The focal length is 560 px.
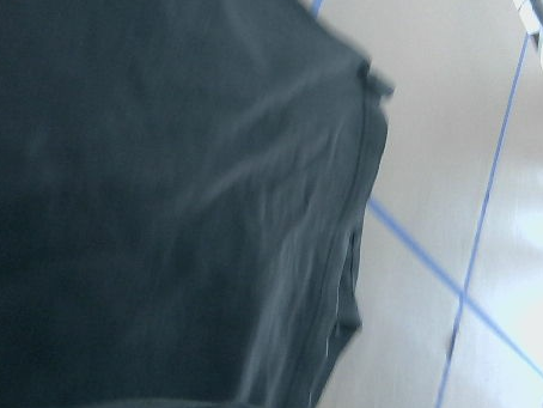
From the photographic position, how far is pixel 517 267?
2.704 ft

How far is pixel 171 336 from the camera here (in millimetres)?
349

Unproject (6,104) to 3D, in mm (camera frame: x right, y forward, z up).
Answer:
(-129, 263, 48)

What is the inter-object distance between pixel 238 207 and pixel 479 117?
0.432 metres

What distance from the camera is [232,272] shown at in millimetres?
382

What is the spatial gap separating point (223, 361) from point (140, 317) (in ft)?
0.250

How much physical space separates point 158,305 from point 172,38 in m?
0.165

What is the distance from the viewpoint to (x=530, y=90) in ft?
2.732

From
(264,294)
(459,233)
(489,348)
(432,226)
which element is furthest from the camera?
(489,348)

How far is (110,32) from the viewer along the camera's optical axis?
30.4 cm

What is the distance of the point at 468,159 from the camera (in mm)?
681

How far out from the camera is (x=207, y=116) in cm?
36.3

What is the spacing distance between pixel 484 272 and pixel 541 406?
350mm

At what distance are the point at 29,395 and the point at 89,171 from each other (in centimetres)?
11.8

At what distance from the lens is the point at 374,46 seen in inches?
20.09

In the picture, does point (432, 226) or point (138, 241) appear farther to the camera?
point (432, 226)

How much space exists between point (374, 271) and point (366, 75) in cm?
18.2

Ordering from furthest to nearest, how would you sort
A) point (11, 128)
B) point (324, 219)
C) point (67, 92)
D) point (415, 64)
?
point (415, 64), point (324, 219), point (67, 92), point (11, 128)

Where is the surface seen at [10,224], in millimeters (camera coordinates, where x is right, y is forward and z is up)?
(-129, 269, -10)

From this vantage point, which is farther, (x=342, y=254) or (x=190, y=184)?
(x=342, y=254)

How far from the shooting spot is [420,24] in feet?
1.871

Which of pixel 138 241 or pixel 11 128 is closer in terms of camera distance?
pixel 11 128

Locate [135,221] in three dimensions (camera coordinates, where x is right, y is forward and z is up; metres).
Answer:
(-0.080, 0.326, -0.011)
